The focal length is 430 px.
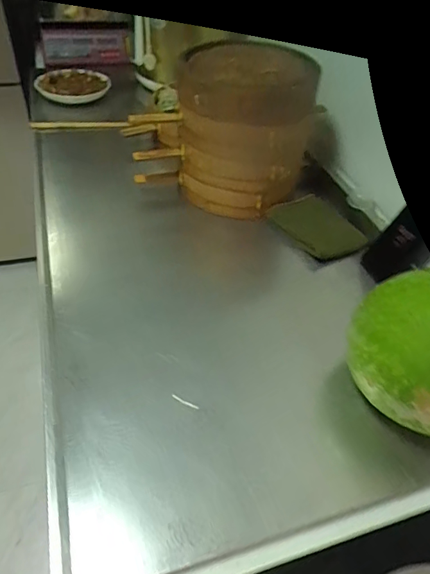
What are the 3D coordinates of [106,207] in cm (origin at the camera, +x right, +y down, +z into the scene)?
(-22.7, -16.5, 89.8)

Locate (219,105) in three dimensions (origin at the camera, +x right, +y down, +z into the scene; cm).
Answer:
(0.8, -31.7, 75.4)

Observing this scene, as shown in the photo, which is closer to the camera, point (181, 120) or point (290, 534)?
point (290, 534)

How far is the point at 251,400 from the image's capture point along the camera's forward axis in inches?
32.65

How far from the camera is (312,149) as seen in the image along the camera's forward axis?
31.76 inches

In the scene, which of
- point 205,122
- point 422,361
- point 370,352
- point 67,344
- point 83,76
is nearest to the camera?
point 422,361

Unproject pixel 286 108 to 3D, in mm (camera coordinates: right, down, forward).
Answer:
(123, -308, 742)

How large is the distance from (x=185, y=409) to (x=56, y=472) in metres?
0.16

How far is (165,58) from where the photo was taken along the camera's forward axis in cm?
124.3

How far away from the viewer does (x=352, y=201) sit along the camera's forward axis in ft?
2.66

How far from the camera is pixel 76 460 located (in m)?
0.51

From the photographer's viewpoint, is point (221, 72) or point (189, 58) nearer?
point (221, 72)

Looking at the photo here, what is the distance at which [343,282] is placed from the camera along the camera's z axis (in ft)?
2.61

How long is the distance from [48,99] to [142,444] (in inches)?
40.62

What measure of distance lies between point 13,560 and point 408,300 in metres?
1.19

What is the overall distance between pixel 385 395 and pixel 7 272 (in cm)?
163.0

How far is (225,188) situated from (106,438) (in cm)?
49.5

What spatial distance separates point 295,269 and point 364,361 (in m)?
0.34

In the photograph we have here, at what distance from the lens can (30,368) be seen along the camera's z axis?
1522 mm

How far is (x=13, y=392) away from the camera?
1.46 m

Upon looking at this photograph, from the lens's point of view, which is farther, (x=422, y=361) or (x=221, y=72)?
(x=221, y=72)

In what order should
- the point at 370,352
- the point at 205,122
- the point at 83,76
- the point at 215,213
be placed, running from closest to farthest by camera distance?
the point at 370,352
the point at 205,122
the point at 215,213
the point at 83,76

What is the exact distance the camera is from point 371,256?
76.5 centimetres
